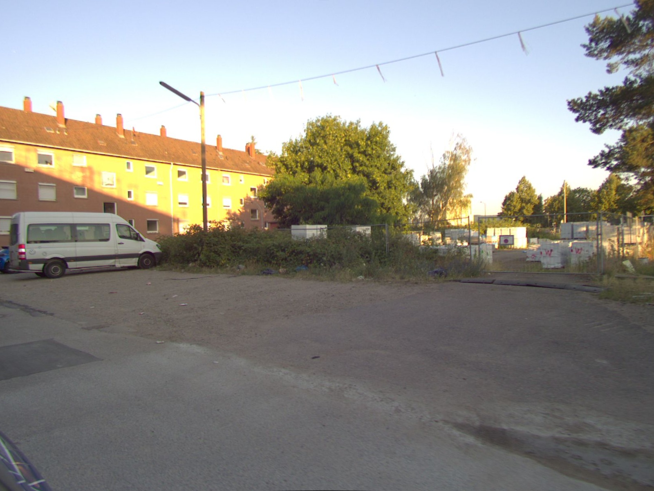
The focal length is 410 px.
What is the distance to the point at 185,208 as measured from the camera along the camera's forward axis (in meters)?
45.2

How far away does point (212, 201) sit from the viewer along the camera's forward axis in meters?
47.9

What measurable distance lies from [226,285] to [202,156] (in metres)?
40.2

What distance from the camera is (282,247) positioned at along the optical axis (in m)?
16.4

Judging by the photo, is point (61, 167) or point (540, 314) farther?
point (61, 167)

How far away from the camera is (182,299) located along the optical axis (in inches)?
387

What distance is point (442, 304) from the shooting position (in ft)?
26.5

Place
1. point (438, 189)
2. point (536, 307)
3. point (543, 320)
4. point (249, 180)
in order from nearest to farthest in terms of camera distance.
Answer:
point (543, 320) → point (536, 307) → point (438, 189) → point (249, 180)

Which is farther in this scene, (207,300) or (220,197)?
(220,197)

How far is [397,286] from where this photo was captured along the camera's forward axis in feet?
34.9

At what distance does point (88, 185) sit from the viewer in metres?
37.5

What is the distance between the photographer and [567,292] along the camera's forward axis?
349 inches

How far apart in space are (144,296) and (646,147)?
65.4 feet

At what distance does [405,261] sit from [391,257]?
1.80 feet

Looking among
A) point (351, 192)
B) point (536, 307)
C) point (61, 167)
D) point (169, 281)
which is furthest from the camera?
point (61, 167)

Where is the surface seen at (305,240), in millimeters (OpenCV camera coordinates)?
(-887, -192, 17258)

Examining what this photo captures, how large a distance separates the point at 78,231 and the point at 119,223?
1766mm

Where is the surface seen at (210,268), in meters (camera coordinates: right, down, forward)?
(-4.82, 0.93, 16.91)

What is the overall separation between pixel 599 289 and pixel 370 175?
20948mm

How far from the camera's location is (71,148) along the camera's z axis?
3603 cm

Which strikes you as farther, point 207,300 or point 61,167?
point 61,167

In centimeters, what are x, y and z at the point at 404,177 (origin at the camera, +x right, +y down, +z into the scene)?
(626, -535, 3290)

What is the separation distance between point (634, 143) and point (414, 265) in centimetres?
1231
